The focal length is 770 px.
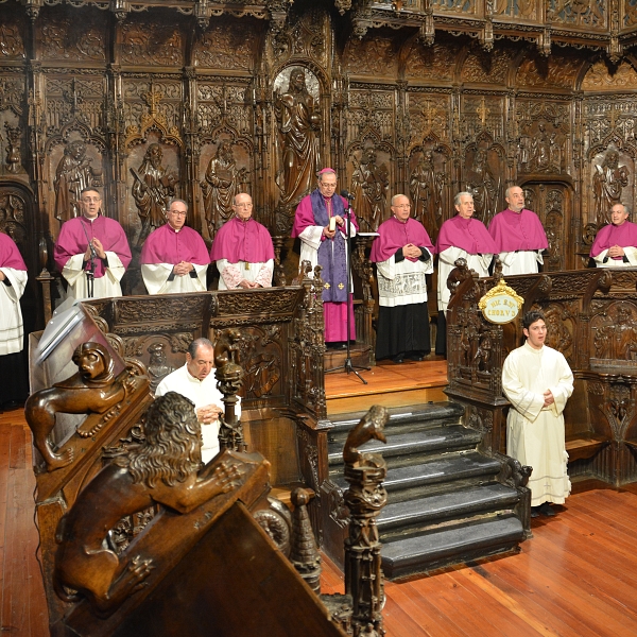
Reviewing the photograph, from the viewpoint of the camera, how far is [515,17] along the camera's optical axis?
1018 centimetres

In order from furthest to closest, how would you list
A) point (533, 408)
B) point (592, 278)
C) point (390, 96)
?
1. point (390, 96)
2. point (592, 278)
3. point (533, 408)

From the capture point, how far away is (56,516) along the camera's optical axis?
10.4 ft

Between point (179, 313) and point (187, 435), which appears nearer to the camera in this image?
point (187, 435)

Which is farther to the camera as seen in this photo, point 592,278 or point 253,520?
point 592,278

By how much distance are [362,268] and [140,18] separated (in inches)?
150

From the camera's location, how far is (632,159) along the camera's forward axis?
11180mm

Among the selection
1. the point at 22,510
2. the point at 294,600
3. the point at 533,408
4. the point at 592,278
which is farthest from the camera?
the point at 592,278

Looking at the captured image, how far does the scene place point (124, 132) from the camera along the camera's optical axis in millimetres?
8883

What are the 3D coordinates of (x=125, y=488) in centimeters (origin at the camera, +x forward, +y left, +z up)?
(210, 52, -46)

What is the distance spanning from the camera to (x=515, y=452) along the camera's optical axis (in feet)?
23.3

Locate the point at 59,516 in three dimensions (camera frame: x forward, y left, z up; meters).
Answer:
(3.14, 1.05, -0.80)

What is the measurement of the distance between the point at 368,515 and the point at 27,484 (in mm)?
4339

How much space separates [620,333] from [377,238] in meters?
2.92

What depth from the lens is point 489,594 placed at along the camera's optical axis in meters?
5.60

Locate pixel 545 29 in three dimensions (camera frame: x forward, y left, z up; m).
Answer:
(10.27, -3.01, 3.84)

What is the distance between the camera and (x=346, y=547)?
243 cm

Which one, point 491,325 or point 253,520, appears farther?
point 491,325

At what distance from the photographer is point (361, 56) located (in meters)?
9.92

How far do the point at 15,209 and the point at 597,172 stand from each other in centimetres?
797

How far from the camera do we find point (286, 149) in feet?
31.4

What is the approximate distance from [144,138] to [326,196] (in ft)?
7.49

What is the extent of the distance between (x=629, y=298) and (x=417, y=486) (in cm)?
332
